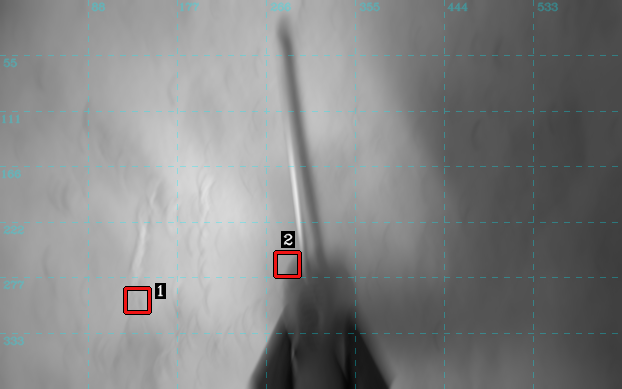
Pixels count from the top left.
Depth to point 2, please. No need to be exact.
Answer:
~9cm.
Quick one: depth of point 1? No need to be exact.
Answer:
~9cm.
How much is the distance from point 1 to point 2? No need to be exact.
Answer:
~7cm.
